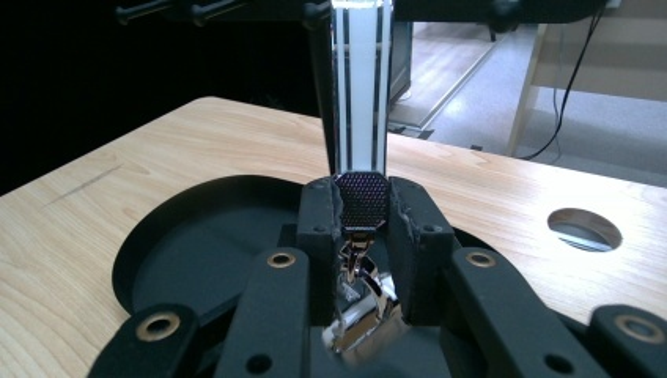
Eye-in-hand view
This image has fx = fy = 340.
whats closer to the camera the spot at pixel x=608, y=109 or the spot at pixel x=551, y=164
spot at pixel x=551, y=164
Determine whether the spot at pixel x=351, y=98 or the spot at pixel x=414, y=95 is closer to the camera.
spot at pixel x=351, y=98
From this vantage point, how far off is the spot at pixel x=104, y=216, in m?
0.34
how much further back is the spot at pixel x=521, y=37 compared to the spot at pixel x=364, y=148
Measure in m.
2.59
